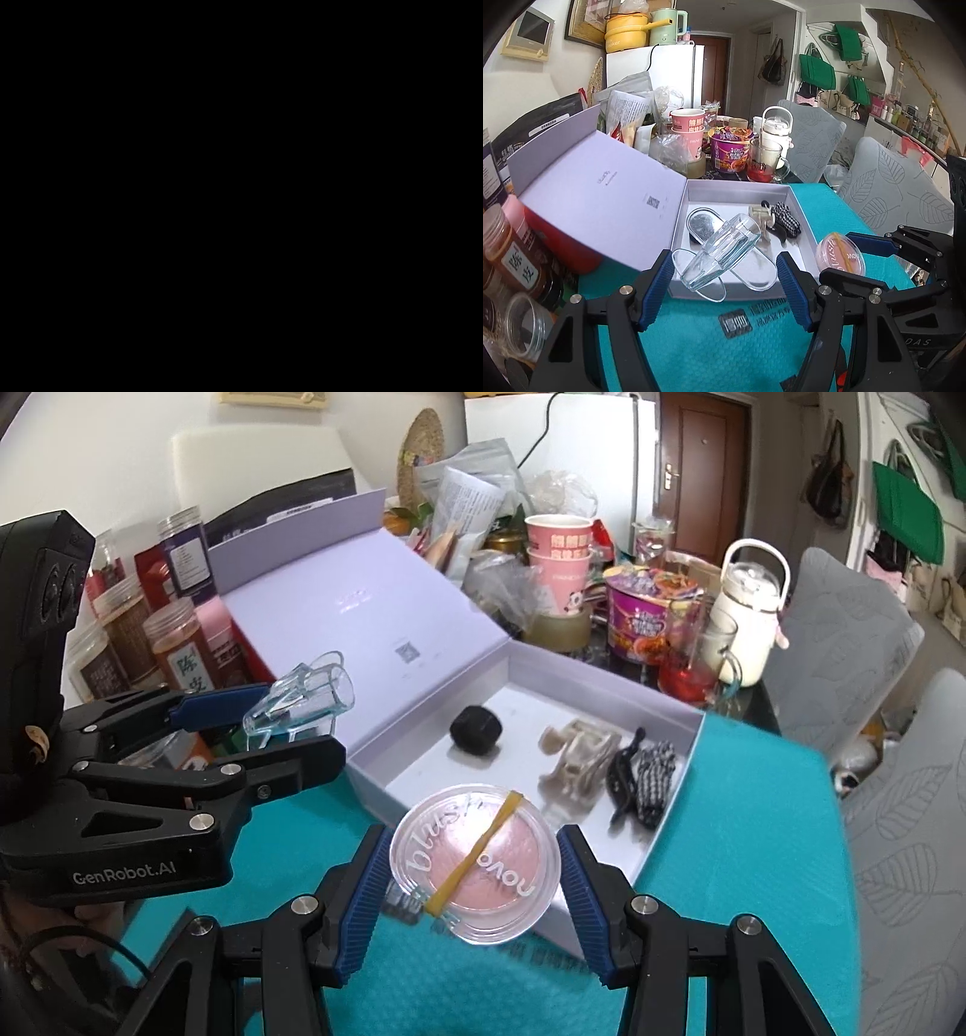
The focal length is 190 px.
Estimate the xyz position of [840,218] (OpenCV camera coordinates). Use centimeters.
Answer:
(28.4, 3.5, 38.7)

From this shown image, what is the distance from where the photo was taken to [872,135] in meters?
1.16

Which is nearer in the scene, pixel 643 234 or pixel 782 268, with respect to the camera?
pixel 782 268

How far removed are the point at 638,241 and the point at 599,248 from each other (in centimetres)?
5.3

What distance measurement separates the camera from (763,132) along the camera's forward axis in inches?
20.53

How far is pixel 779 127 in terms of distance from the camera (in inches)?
18.79

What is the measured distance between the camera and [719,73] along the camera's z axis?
3.11 metres

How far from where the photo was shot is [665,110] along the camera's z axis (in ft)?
1.98

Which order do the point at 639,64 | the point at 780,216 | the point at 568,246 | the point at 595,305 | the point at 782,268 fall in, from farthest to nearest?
the point at 639,64
the point at 780,216
the point at 568,246
the point at 782,268
the point at 595,305

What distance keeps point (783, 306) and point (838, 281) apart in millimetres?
159

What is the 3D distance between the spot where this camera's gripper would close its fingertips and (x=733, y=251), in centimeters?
2.7

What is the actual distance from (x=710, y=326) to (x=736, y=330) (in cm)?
3.5

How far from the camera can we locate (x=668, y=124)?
1.929 feet

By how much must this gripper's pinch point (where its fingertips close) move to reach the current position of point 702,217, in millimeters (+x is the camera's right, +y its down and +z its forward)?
(-15, -25, 0)

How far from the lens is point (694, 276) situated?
10.0 cm

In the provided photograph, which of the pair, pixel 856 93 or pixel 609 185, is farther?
pixel 856 93

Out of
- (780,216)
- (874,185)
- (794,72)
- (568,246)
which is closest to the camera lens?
(568,246)

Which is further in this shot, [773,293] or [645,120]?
[645,120]

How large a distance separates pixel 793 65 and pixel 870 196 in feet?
5.55

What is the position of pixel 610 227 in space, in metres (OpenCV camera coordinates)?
(-0.138, 0.029, 0.196)

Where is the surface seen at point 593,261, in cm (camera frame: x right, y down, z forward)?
(-21.5, 9.5, 24.0)

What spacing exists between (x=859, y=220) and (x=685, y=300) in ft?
1.43

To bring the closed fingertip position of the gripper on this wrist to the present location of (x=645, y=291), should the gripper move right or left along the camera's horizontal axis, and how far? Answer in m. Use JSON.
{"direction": "left", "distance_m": 0.036}

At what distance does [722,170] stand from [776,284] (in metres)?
0.38

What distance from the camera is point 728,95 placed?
10.971ft

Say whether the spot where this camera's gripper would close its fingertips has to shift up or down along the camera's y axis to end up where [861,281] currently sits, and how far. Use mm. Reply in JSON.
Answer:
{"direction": "down", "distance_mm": 18}

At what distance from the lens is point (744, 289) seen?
0.716 ft
